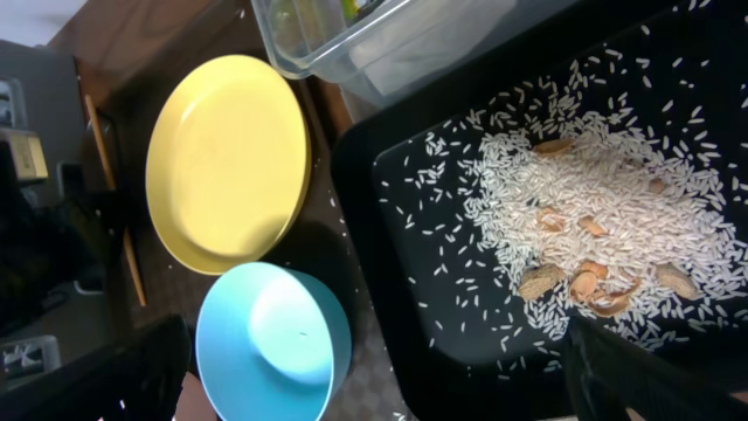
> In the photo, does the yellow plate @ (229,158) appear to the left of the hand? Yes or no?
yes
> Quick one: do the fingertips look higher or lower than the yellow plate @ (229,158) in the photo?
lower
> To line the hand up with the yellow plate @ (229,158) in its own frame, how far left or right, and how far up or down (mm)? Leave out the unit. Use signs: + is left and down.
(125, 26)
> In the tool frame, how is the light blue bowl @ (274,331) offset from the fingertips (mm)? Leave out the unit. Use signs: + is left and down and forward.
(77, 140, 159)
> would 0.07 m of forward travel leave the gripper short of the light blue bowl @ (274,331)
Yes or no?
yes
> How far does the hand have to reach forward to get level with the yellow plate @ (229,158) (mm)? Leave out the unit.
248
